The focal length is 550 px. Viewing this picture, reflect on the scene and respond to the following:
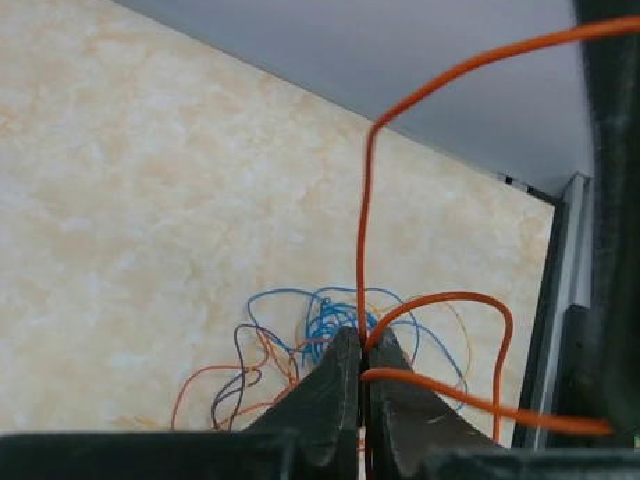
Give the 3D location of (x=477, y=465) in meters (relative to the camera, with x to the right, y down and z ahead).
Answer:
(0.010, 0.014, 0.032)

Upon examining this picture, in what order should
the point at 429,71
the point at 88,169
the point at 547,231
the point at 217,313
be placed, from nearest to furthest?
the point at 217,313
the point at 88,169
the point at 547,231
the point at 429,71

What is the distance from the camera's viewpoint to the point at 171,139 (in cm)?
56.1

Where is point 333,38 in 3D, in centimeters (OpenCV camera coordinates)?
(1.7, -24.4, 67.3)

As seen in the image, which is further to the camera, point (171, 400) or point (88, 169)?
point (88, 169)

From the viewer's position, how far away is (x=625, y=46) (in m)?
0.09

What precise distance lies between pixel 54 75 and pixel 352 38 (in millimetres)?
328

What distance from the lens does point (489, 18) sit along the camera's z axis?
1.909 feet

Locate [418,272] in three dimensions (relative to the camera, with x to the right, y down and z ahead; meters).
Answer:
(0.096, 0.031, 0.522)

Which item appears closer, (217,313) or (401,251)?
(217,313)

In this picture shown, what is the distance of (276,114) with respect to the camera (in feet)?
2.03

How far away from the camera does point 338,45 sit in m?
0.68

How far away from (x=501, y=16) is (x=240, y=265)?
1.248 feet

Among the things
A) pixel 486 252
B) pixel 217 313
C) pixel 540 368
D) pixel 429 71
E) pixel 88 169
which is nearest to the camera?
pixel 217 313

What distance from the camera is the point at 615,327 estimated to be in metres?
0.08

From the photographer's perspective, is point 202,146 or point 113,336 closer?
point 113,336

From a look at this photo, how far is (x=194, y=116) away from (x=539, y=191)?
42.7 centimetres

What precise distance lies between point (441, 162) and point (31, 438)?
62.6 cm

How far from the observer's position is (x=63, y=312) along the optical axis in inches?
16.76

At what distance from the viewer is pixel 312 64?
70.8cm

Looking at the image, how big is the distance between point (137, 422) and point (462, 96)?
504mm

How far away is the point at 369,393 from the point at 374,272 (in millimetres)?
416

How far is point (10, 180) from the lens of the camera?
0.49 meters
